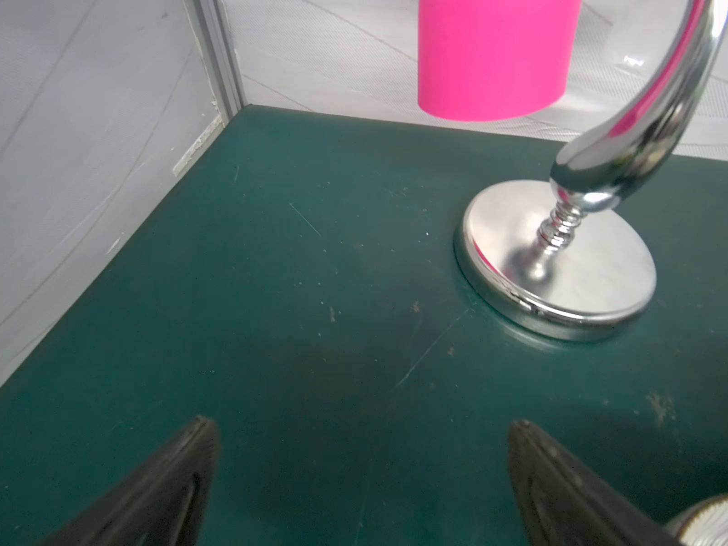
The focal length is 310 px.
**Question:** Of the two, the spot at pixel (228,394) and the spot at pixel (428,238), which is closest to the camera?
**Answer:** The spot at pixel (228,394)

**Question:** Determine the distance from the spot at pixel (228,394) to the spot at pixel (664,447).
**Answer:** 25.3 cm

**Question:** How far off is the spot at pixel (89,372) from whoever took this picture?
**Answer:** 19.2 cm

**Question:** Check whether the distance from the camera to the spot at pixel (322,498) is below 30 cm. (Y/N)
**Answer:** Y

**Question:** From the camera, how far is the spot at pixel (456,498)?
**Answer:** 15.9 cm

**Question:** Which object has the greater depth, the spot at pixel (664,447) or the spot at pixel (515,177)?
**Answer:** The spot at pixel (515,177)

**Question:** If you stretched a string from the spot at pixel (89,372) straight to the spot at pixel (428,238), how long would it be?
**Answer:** 25.6 cm

